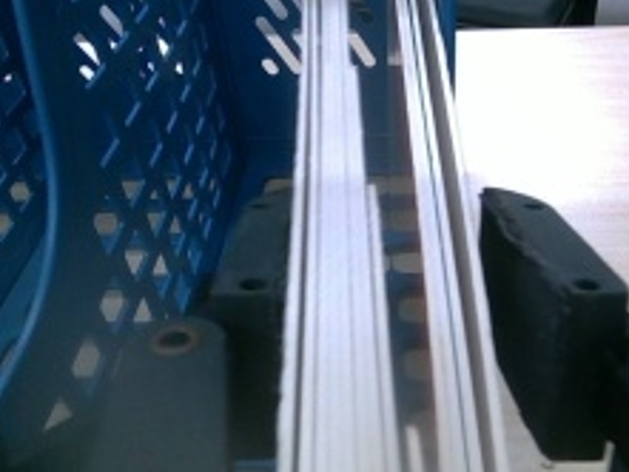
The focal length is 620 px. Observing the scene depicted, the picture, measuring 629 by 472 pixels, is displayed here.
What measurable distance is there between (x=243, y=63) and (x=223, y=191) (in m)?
0.056

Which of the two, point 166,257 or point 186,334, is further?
point 166,257

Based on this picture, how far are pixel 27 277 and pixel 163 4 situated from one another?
134 millimetres

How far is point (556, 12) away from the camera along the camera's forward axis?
37.28 inches

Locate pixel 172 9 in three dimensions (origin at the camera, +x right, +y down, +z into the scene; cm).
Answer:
(-4.7, -7.5, 20.3)

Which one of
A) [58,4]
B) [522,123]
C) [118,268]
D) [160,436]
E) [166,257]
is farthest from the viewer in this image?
[522,123]

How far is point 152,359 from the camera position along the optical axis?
0.069 metres

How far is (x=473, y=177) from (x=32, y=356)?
8.93 inches

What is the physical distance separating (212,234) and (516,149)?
6.26 inches

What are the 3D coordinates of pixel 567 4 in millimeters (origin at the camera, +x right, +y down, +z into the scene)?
(414, -379, 972)

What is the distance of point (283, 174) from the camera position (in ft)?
0.948

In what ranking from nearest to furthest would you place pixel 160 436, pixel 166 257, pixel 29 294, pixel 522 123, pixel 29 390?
1. pixel 160 436
2. pixel 29 390
3. pixel 166 257
4. pixel 29 294
5. pixel 522 123

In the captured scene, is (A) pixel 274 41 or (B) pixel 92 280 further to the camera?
(A) pixel 274 41

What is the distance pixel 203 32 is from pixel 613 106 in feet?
0.735

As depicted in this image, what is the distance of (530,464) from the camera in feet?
0.616

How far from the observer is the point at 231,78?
0.877 feet

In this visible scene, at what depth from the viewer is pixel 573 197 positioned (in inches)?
10.87

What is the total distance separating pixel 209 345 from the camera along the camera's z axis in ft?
0.234

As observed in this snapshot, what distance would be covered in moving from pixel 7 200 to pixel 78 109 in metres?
0.136

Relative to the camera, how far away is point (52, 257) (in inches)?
5.18

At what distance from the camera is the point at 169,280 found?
0.202 m

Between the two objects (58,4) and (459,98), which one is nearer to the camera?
(58,4)

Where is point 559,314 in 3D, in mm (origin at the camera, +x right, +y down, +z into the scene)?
(30, 9, 74)
